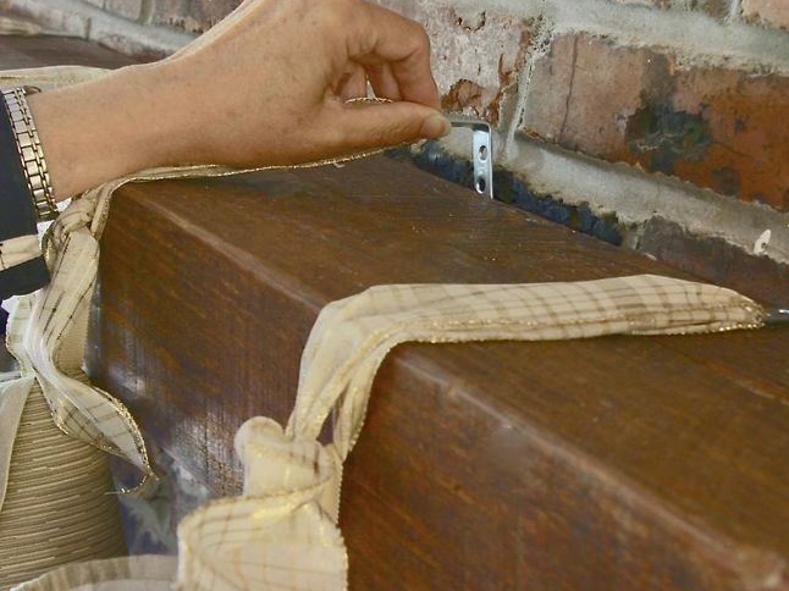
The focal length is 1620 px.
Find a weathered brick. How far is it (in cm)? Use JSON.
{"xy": [713, 122], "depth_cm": 78.2}
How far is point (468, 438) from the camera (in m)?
0.593
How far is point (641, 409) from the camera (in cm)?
59.3
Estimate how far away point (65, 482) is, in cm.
88.9
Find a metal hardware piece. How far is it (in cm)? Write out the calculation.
Location: (480, 153)
Edges: (472, 117), (491, 198)
Apparent size = √((491 − 472)² + (198 − 117)²) = 83 px
Physical size ≈ 4.5 cm
Depth = focal length × physical size ÷ apparent size = 1620 × 4.5 ÷ 83 = 87.8 cm
